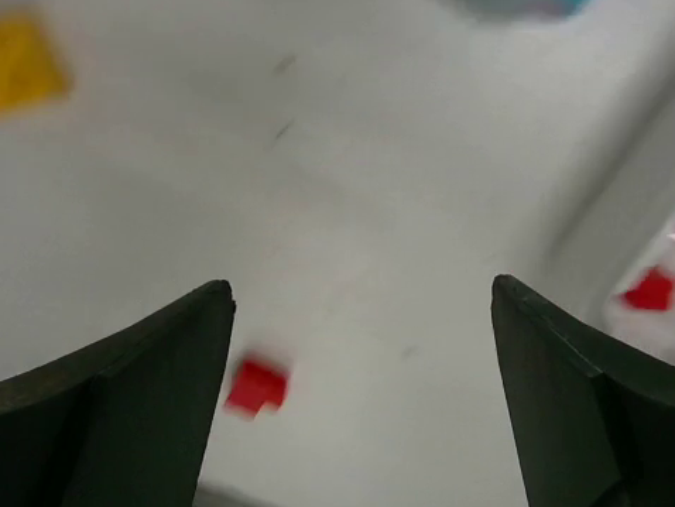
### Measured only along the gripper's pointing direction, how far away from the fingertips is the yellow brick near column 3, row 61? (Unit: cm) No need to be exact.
Along the tool axis, the yellow brick near column 3, row 61 sits beyond the tool tip by 10 centimetres.

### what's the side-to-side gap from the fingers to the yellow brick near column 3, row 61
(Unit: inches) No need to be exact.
Centering the tool tip on the yellow brick near column 3, row 61 calls for a sideways translation of 5 inches to the left.

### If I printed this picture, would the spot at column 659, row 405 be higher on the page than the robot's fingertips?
No.

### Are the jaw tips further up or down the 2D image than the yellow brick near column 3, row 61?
The jaw tips are further down in the 2D image.

